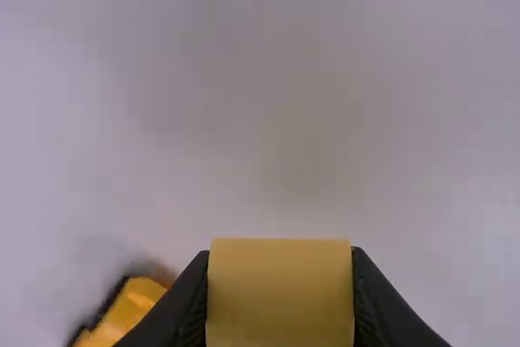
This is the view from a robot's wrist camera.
How far are the fingers' ends from the yellow block at (281, 294)?
(A) 0.03m
(B) 0.02m
B
